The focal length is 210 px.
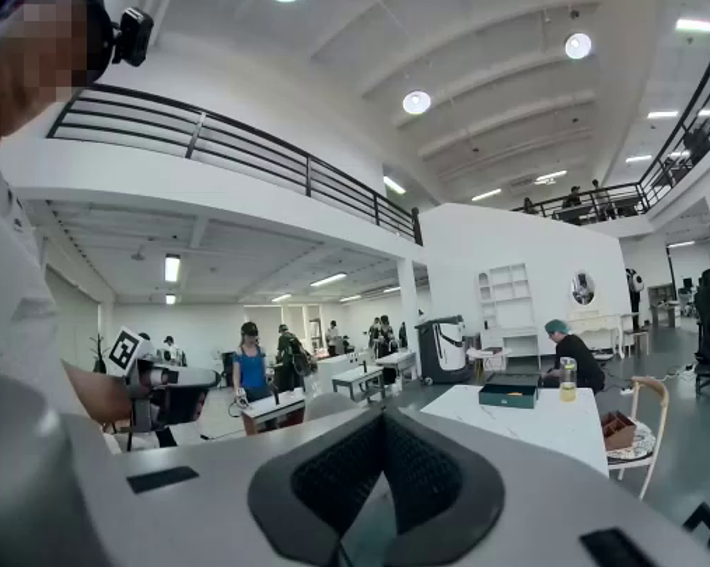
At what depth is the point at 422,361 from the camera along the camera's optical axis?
320.3 centimetres

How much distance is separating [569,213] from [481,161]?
330.8 cm

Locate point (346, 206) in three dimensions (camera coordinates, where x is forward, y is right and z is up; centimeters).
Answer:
(355.8, -15.9, 131.3)

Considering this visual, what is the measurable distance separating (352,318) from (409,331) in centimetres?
366.2

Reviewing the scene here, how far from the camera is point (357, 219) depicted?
3.182 metres

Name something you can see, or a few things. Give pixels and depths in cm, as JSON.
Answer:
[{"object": "box", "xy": [510, 394], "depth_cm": 64.0}]

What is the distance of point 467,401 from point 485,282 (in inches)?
137.83

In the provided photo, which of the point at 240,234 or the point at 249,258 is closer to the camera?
the point at 240,234

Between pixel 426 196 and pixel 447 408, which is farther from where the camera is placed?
pixel 426 196

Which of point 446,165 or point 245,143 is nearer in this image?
point 245,143

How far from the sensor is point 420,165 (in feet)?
19.255

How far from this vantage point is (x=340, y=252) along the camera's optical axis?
13.196 feet

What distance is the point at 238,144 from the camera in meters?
2.299

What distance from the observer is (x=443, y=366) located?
2.915 m

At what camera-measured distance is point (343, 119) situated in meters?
3.544

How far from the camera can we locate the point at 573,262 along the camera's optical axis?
2550 mm

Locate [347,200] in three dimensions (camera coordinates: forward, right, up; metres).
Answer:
(3.595, -0.140, 1.429)

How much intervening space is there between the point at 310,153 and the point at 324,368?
4.689 meters
